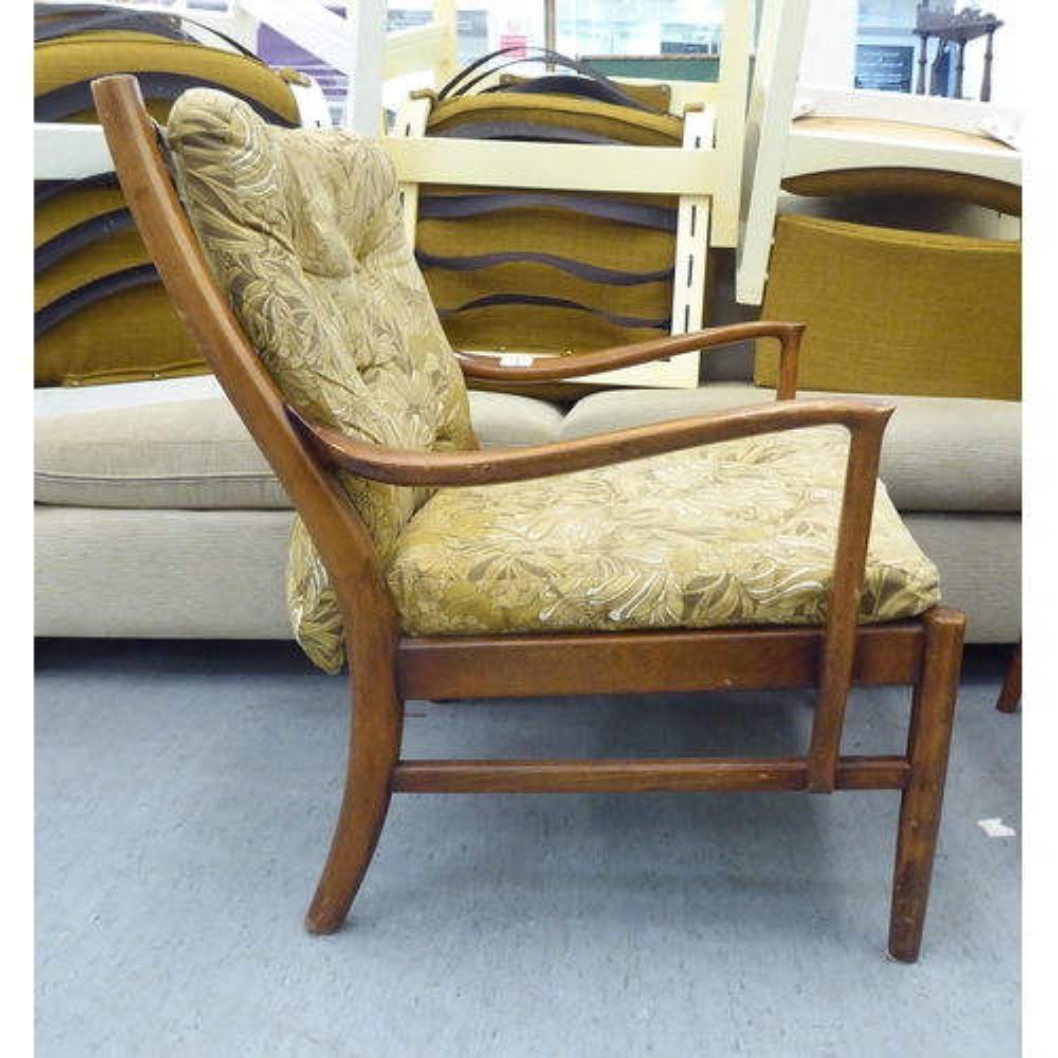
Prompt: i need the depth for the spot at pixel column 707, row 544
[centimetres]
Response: approximately 165.1 centimetres

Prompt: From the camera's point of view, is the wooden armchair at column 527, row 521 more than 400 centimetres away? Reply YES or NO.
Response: NO

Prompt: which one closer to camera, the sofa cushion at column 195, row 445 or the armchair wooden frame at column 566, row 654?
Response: the armchair wooden frame

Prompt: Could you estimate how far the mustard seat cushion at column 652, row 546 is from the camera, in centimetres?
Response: approximately 165.6 centimetres

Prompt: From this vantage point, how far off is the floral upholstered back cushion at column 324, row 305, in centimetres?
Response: approximately 173.8 centimetres

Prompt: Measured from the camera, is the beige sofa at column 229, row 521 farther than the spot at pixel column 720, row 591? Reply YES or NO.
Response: YES

